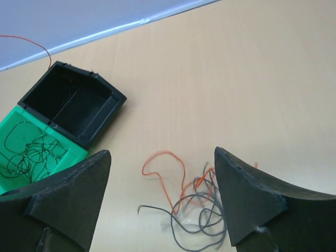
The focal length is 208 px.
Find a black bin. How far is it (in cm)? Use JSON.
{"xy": [73, 105], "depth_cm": 46.5}
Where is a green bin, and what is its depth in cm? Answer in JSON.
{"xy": [32, 152], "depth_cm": 42.4}
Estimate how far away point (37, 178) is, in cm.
38.9
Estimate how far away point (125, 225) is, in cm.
30.1
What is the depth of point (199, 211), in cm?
27.9
